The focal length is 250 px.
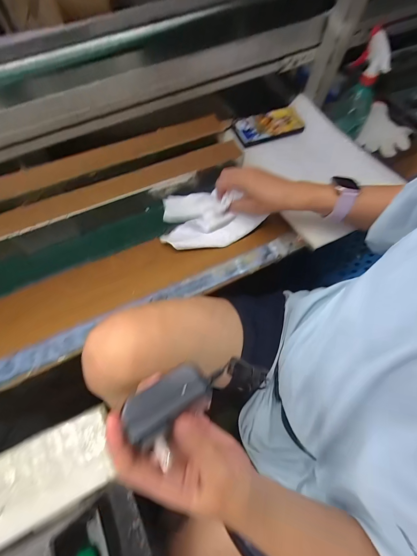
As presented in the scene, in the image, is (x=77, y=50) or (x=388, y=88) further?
(x=388, y=88)

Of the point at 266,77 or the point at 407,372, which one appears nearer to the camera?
the point at 407,372

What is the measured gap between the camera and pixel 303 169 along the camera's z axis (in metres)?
0.633

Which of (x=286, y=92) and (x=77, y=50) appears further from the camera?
(x=286, y=92)

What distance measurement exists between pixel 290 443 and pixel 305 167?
0.602 meters

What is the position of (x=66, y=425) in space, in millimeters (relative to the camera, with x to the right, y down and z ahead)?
(-221, 229, 389)

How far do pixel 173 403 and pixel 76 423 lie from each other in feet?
0.992

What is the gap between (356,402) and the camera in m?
0.251

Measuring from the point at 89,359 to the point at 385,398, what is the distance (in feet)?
1.013

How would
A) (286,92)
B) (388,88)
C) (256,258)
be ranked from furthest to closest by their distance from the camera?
1. (388,88)
2. (286,92)
3. (256,258)

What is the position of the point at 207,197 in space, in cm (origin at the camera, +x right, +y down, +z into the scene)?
(-0.1, -14.9, 46.4)

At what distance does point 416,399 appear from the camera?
18.9 centimetres

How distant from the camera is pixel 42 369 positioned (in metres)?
0.356

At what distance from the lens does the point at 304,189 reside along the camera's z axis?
39.0 cm

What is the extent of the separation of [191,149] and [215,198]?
0.123 m

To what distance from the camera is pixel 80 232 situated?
45.6 centimetres

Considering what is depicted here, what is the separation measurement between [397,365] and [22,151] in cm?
61.3

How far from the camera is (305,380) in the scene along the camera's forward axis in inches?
13.87

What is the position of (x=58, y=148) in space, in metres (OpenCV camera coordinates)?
(-0.287, -0.247, 0.478)

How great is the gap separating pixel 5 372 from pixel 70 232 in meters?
0.236

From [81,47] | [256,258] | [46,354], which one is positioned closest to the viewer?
[46,354]

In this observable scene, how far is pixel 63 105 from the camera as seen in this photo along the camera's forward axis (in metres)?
0.415

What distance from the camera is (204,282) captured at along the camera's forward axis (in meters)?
0.421
